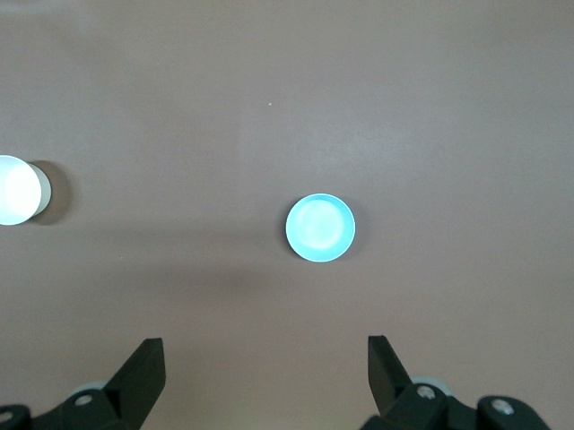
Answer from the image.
- pixel [247, 286] camera depth: 66 cm.
- the white bowl at [15, 189] z distance from camera: 61 cm.
- pixel [491, 201] distance from lens: 64 cm.
- lens-to-blue bowl at [319, 227] distance: 64 cm.
- measured depth of pixel [306, 322]: 67 cm.
- the blue bowl at [319, 227] to the white bowl at [15, 189] straight line: 55 cm.
- pixel [378, 215] camera depth: 65 cm.
- dist pixel [286, 316] to pixel [247, 286]: 10 cm.
